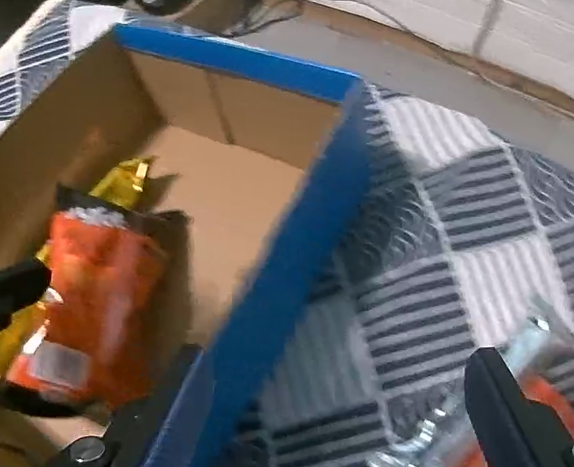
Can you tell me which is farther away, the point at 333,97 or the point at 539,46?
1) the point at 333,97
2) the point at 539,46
2)
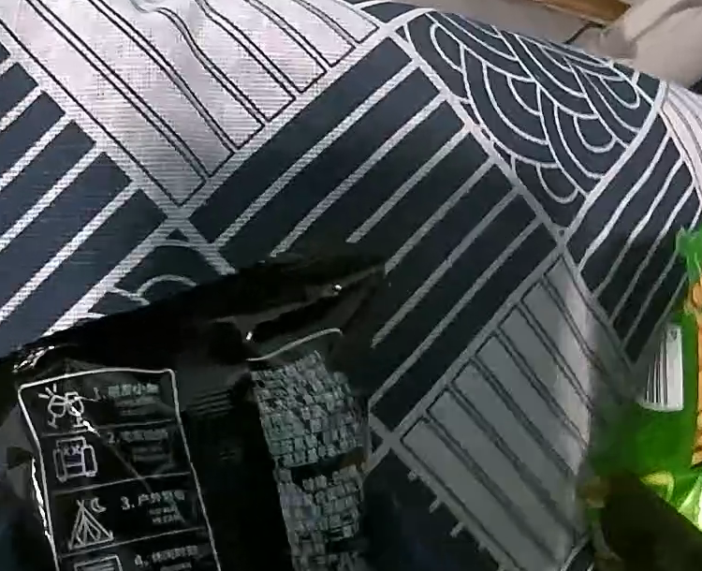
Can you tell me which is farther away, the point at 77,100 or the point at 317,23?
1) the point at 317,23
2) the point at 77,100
1)
